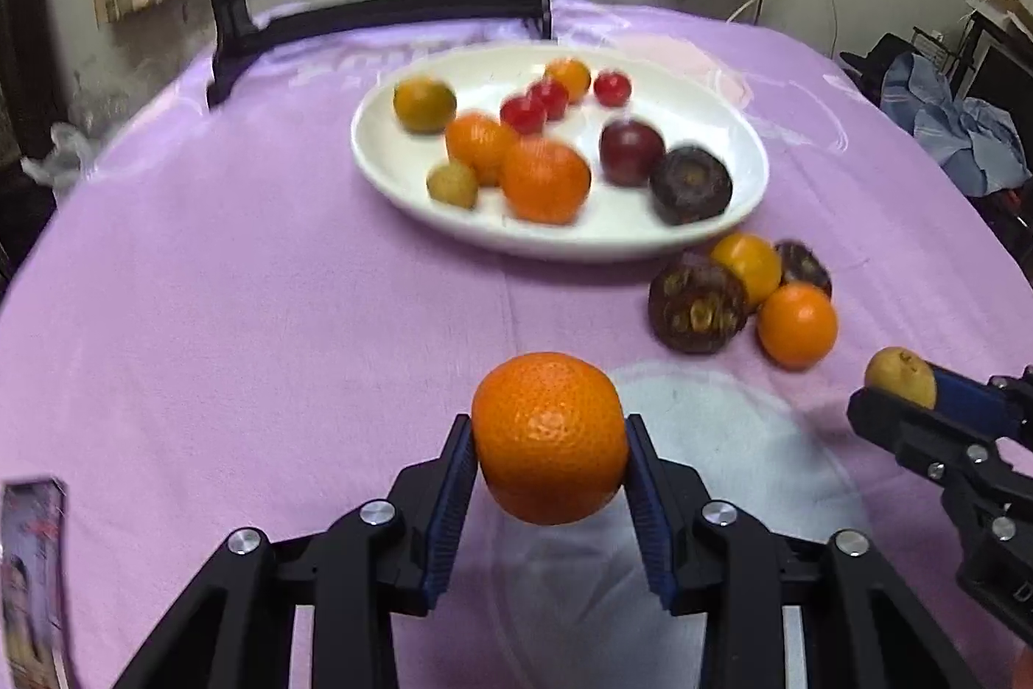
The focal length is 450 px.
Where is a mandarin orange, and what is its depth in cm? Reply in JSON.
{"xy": [550, 438], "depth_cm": 9.8}
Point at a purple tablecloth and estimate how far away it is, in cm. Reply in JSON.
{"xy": [258, 312], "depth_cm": 18.6}
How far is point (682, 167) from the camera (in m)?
0.219
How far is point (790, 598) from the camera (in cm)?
6.3
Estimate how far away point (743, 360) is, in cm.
19.2
